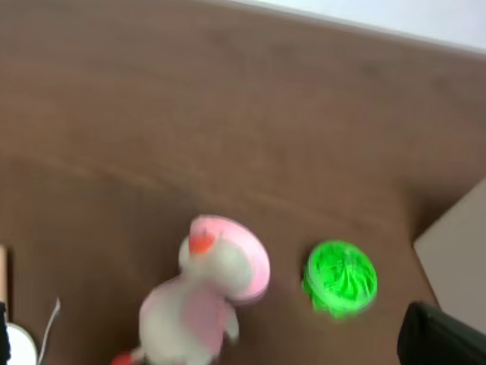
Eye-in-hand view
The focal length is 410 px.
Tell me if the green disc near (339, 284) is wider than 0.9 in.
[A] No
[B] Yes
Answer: B
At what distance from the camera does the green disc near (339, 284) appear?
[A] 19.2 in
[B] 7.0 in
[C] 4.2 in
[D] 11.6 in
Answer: D
